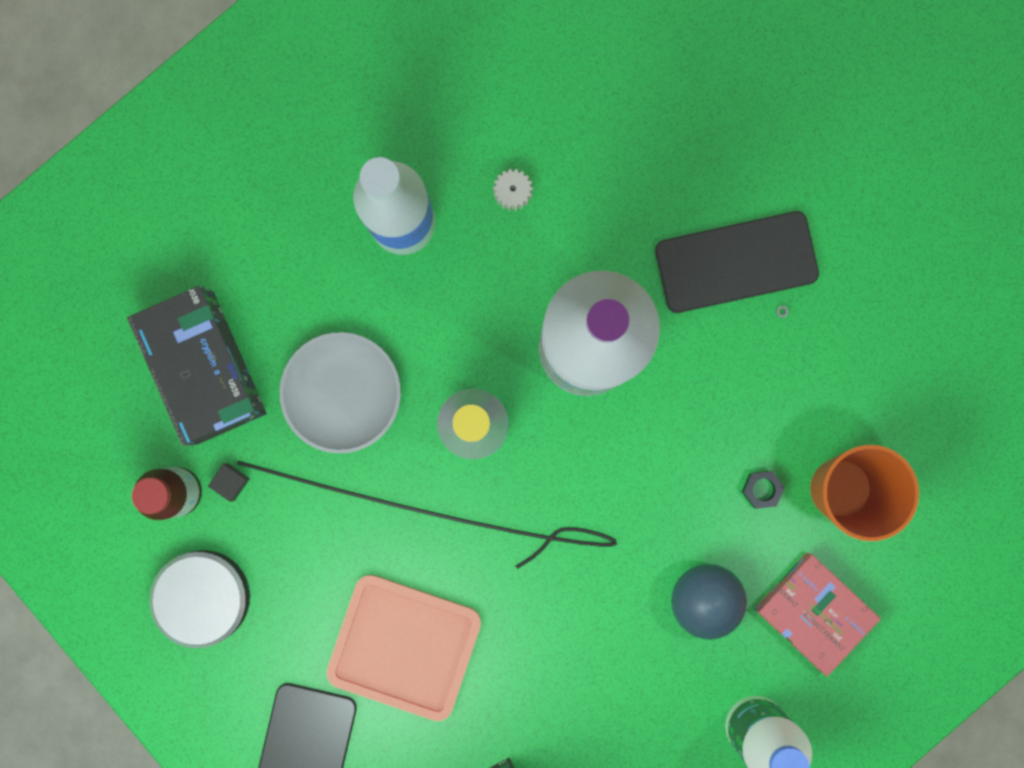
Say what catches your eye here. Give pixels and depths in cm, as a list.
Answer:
- block (228, 482): 131.7 cm

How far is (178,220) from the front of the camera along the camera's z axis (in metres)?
1.351

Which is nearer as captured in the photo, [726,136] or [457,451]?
[457,451]

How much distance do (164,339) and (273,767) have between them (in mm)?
396

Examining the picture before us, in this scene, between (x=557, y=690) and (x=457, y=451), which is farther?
(x=557, y=690)

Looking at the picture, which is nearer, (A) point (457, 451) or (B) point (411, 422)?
(A) point (457, 451)

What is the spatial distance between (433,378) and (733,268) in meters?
0.292

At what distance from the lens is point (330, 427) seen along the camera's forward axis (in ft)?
4.390

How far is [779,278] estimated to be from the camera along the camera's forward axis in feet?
4.394

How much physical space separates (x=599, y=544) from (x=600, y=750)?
0.611ft

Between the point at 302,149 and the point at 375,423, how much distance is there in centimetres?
26.2

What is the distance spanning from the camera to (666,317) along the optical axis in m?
1.346

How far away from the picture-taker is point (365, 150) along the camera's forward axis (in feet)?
4.439

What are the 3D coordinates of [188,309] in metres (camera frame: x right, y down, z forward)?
(-0.283, -0.065, 1.284)

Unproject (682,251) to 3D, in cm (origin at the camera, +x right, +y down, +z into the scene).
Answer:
(15.6, -12.1, 134.0)

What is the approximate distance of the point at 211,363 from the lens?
128.2 centimetres

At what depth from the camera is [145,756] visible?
7.294ft

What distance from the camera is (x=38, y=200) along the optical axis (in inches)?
53.23
